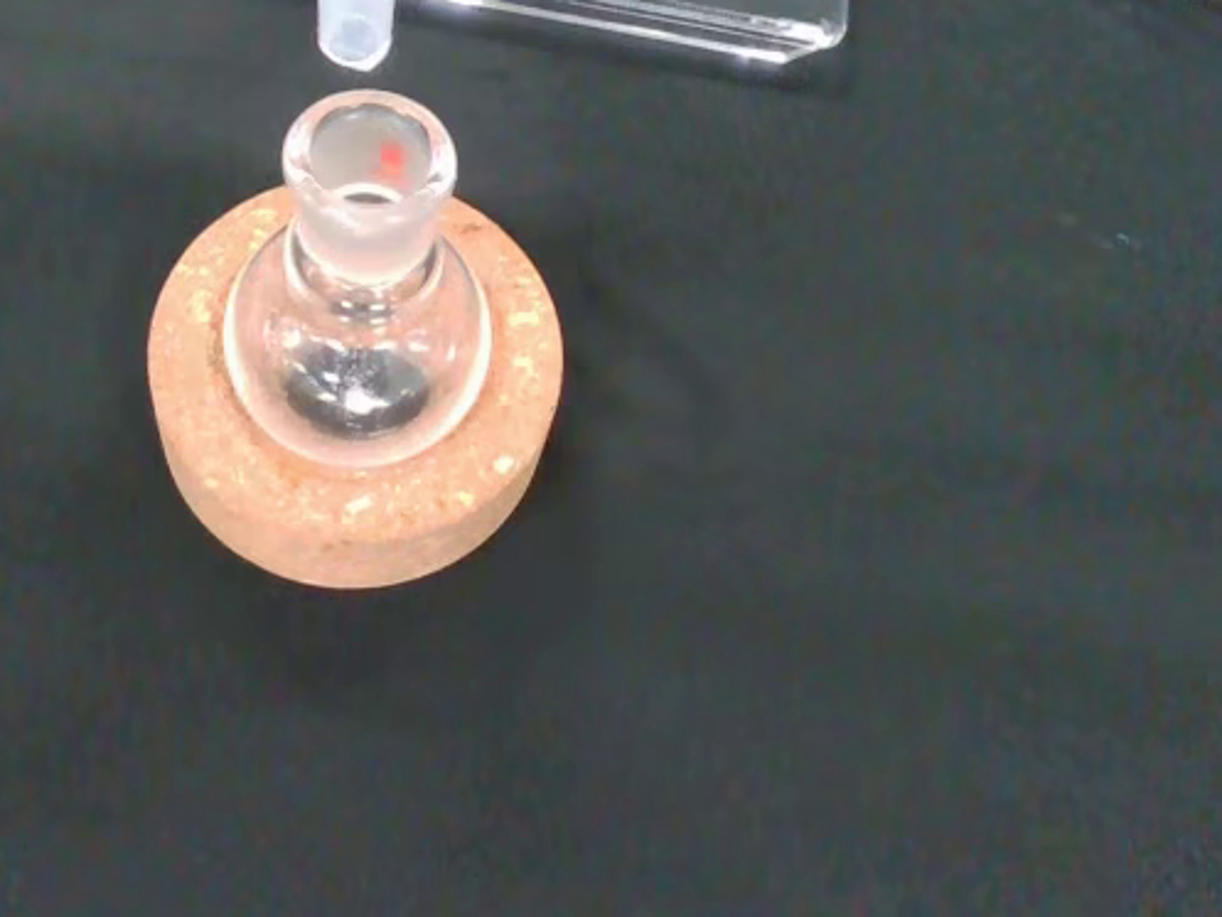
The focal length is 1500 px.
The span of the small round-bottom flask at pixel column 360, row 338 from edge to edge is 1.7 in.
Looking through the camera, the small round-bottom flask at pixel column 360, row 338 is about 10.4 in away.
